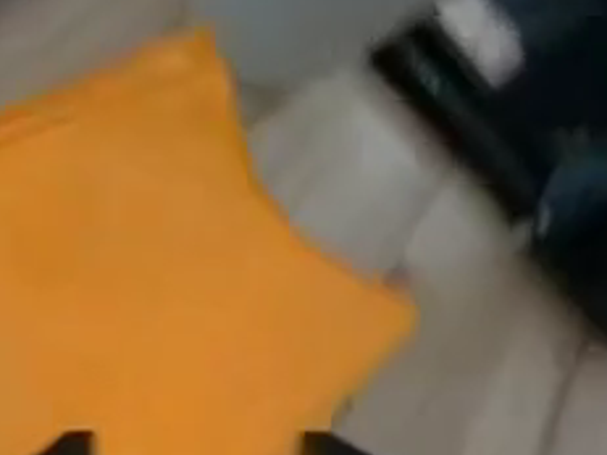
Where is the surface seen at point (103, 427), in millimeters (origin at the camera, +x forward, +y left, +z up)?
(216, 52, -52)

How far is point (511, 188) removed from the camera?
57.6 cm

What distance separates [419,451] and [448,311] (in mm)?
93

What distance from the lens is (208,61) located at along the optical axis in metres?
0.31

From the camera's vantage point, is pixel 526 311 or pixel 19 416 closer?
pixel 19 416

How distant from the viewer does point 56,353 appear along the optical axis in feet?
0.71

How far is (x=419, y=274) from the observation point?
0.49 m

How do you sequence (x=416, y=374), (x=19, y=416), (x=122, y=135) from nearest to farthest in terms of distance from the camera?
(x=19, y=416) < (x=122, y=135) < (x=416, y=374)

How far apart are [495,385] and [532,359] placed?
0.04 metres

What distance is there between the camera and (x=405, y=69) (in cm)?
57.2

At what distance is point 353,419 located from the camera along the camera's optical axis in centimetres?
40.6

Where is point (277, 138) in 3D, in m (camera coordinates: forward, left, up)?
(0.469, 0.016, 0.047)

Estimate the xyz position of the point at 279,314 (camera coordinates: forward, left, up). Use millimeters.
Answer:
(276, 8, -28)

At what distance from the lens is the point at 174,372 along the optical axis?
0.24 m

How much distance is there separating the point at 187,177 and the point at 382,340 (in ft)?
0.28

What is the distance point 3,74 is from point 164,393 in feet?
0.64

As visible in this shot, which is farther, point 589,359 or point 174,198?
point 589,359

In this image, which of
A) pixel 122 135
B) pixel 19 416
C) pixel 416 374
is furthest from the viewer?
pixel 416 374

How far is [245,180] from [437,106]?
0.30 metres

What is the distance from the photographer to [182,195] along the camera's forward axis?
27.6 centimetres

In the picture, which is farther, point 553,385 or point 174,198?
point 553,385

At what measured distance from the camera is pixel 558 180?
0.57 metres

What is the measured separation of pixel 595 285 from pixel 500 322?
80mm
